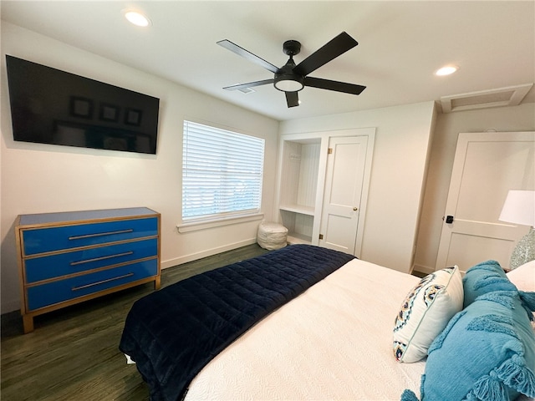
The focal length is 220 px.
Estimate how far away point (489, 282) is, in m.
1.139
